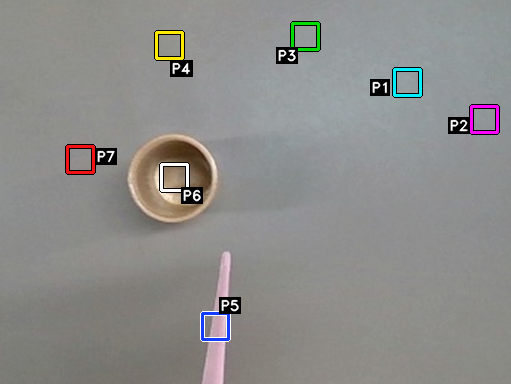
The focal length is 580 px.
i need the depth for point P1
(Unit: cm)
63.9 cm.
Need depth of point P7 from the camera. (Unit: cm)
64.0 cm.
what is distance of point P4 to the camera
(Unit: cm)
63.4 cm.
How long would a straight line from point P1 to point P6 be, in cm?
27.5 cm.
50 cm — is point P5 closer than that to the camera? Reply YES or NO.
YES.
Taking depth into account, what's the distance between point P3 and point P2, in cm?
21.7 cm.
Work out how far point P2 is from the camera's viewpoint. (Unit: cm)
64.2 cm.
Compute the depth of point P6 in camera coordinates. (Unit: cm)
61.1 cm.
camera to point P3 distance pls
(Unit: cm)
63.5 cm.
